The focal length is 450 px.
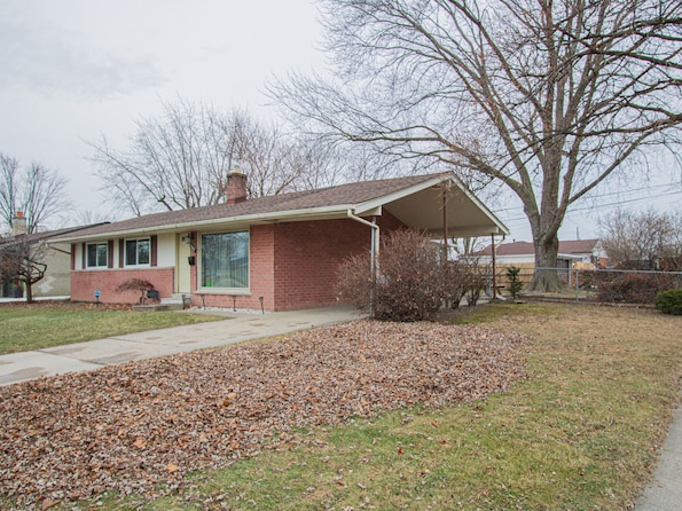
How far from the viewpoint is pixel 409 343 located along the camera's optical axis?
644 centimetres

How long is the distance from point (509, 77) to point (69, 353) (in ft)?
28.1

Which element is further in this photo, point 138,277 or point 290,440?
point 138,277

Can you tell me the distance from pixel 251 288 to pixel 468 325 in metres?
5.72

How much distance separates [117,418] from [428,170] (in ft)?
44.1

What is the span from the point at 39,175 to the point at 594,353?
4381 centimetres

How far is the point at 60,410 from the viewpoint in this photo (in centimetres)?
387

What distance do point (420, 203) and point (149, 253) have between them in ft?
29.2

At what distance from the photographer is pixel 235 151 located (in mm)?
27545

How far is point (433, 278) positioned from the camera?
8.78m

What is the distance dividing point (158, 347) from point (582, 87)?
9.29 metres

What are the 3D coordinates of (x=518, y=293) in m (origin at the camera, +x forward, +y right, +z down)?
(15.69, 6.22, 1.34)

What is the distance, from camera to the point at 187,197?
95.0 feet

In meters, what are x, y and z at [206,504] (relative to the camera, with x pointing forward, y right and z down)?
(2.42, -0.72, 1.33)

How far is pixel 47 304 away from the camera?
670 inches

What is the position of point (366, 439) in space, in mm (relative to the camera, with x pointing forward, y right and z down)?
(3270, 184, 1336)

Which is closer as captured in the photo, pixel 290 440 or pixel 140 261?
pixel 290 440

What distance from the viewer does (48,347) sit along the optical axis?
7156mm

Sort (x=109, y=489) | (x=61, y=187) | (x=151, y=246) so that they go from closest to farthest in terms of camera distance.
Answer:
(x=109, y=489), (x=151, y=246), (x=61, y=187)

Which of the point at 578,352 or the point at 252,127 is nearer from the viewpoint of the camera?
the point at 578,352

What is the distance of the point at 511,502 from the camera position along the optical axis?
2.40 meters

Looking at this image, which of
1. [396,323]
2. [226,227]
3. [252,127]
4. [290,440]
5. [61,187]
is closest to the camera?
[290,440]

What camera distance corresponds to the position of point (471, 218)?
14639 mm
